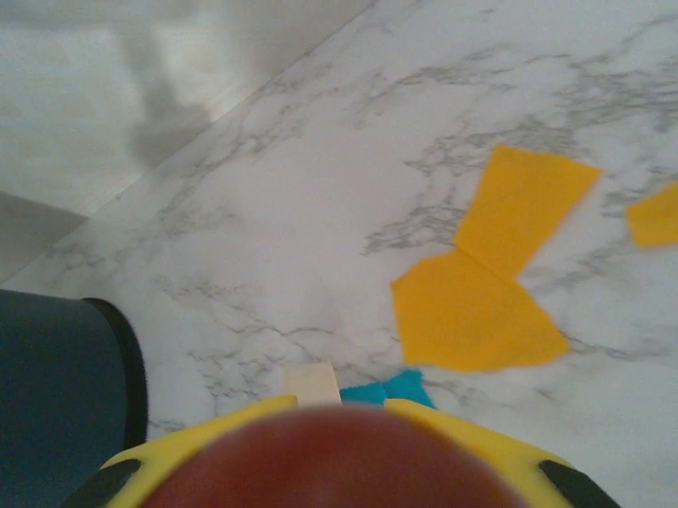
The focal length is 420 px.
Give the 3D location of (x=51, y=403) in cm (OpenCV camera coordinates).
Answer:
(-18.0, 9.2, 25.9)

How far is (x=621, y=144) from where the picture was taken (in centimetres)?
18.1

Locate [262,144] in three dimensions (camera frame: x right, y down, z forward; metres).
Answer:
(-0.057, -0.084, 0.311)

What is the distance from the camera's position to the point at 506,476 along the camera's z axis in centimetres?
6.2

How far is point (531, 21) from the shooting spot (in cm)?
21.9

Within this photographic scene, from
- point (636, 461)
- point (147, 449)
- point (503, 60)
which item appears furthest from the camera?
point (503, 60)

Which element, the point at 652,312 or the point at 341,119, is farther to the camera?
the point at 341,119

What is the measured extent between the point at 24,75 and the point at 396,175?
254 millimetres

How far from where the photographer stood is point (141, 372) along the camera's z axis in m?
0.315

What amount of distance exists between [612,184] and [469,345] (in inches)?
3.71

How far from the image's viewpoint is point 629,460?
0.154 meters

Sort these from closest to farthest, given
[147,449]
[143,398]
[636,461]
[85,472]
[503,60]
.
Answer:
[147,449]
[636,461]
[503,60]
[85,472]
[143,398]

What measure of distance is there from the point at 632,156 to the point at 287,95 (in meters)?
0.224

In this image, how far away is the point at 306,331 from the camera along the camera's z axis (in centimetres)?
24.7

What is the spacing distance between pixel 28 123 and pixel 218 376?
237mm

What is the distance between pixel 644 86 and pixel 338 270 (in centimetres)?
17.1

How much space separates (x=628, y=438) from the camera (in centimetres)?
15.5

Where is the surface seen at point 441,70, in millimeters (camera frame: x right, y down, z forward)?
(60, -109, 242)

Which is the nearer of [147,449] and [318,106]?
[147,449]

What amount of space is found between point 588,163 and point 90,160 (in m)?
0.371

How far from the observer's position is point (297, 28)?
288mm

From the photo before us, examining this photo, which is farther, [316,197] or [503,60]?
[316,197]

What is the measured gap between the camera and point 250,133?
0.322 m
